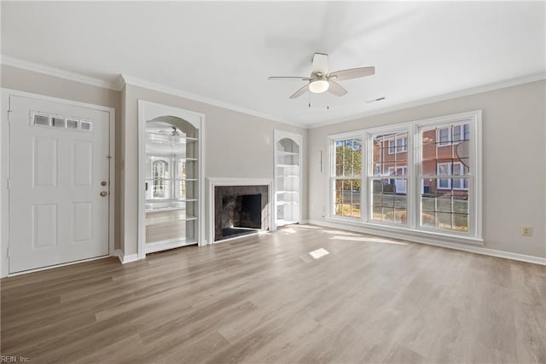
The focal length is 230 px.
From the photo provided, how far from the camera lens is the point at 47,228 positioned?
2.97m

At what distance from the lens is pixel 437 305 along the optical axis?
2.11 meters

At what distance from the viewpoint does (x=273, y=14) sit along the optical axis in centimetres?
204

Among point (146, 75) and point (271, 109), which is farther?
point (271, 109)

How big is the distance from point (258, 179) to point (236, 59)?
8.35 feet

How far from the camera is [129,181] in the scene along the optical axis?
10.7 feet

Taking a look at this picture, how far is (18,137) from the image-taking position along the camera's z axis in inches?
110

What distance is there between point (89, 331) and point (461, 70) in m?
4.78

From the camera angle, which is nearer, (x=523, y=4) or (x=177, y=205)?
(x=523, y=4)

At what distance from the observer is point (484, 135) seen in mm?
3570

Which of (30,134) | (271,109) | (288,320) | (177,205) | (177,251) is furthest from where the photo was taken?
(177,205)

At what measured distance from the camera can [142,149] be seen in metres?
3.35

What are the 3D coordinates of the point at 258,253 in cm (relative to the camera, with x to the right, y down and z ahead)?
(-22, 110, 360)

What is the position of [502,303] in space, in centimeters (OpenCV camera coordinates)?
(208, 111, 213)

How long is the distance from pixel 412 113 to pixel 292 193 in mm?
3138

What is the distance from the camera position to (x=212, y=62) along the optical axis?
286cm

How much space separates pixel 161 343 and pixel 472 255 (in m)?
4.22

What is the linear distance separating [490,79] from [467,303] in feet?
10.3

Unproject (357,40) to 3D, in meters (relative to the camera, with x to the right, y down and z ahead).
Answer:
(0.85, -1.44, 2.37)

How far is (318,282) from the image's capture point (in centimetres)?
259

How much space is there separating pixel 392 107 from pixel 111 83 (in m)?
4.80

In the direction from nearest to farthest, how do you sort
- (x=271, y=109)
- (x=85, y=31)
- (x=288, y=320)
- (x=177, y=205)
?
1. (x=288, y=320)
2. (x=85, y=31)
3. (x=271, y=109)
4. (x=177, y=205)

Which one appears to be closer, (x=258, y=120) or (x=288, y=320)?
(x=288, y=320)
